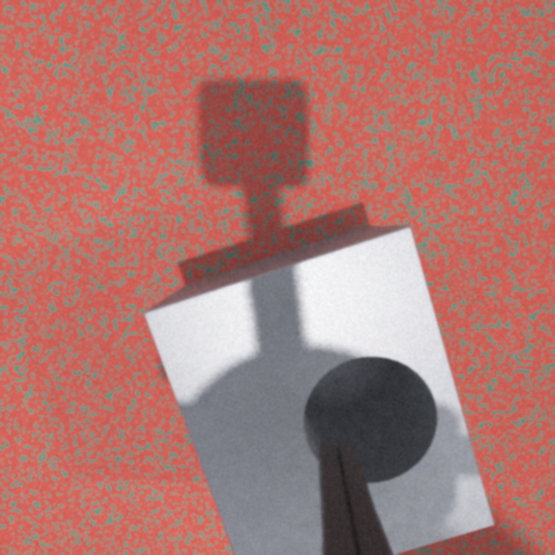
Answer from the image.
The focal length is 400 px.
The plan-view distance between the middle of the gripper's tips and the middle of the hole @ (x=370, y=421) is 0.015 m.
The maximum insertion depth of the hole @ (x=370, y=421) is 0.047 m.
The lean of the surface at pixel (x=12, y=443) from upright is 90 degrees.
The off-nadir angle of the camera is 7 degrees.
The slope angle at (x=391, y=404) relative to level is 90 degrees.
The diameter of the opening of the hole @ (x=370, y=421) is 0.039 m.
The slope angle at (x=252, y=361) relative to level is 0 degrees.
